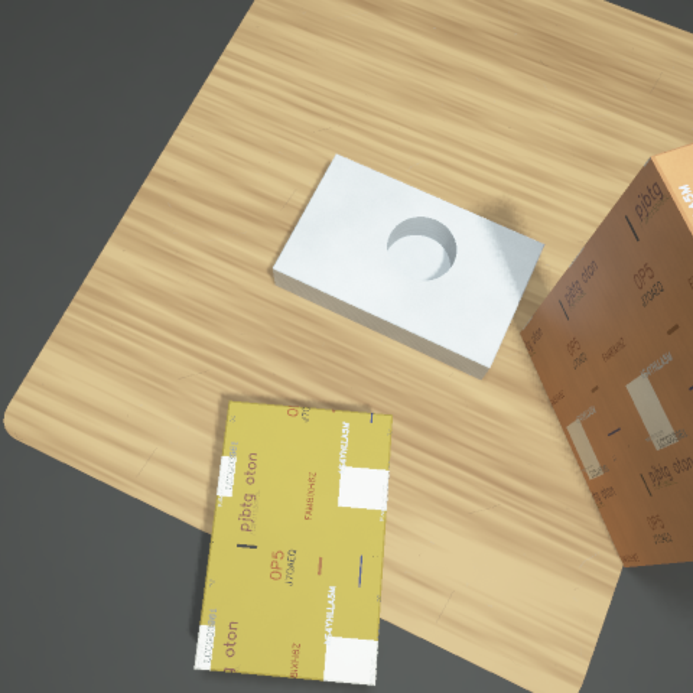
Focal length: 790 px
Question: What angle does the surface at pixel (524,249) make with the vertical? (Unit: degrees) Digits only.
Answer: 90

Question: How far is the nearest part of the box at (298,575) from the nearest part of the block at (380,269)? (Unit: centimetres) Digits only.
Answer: 4.6

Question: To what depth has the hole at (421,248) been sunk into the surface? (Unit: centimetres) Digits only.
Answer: 2.2

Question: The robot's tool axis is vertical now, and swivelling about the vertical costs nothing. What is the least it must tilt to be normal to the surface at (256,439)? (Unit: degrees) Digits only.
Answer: 0

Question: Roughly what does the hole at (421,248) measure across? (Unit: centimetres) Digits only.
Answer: 3.5

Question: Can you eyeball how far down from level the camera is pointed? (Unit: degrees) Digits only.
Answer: 72

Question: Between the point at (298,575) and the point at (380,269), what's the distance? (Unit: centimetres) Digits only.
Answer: 15.3

